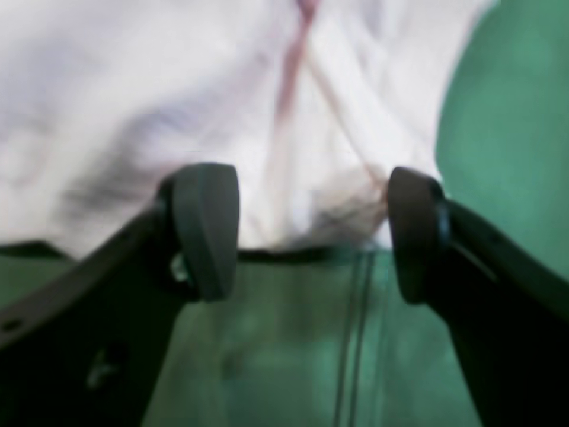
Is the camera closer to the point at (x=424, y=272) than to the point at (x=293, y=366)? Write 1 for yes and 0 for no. 1
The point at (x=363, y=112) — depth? 5.9 inches
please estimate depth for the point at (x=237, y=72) 6.6 inches
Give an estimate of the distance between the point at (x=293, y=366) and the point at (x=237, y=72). 6.1 inches
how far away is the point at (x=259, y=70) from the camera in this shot 6.6 inches
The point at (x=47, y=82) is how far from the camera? 7.4 inches
